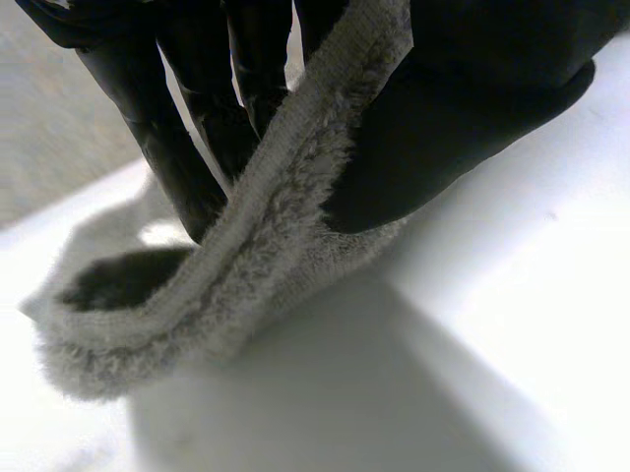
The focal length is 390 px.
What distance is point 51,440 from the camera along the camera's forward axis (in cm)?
16.9

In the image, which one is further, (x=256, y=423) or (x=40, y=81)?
(x=40, y=81)

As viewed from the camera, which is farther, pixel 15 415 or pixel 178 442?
pixel 15 415

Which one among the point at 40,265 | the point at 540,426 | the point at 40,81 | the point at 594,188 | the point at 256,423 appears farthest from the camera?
the point at 40,81

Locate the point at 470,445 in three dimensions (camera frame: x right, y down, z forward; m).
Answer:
(0.046, 0.062, 0.114)

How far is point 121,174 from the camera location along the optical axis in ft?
1.971

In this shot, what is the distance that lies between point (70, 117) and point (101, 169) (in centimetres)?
8.8

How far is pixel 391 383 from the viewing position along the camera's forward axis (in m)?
0.134

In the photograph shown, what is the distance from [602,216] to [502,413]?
0.345 ft

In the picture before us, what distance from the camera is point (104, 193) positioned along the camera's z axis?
53.5 centimetres

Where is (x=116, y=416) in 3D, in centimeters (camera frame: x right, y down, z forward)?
(-8.6, 7.6, 16.4)

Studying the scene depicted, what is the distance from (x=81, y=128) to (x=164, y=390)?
1.900 feet

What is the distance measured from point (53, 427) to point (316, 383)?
12.9cm

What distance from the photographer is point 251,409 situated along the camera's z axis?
0.462ft

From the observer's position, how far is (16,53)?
0.534 meters

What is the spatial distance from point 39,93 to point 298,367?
0.630m

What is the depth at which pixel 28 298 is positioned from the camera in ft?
1.054

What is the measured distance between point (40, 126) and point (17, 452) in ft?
1.833

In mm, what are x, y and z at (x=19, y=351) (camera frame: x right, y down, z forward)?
(-193, 73, 249)

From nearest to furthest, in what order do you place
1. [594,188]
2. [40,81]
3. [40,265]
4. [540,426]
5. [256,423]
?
[540,426], [256,423], [594,188], [40,265], [40,81]

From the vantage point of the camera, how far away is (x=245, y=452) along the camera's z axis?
0.129m

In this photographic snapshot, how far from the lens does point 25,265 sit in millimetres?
405

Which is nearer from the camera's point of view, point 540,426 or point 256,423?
point 540,426
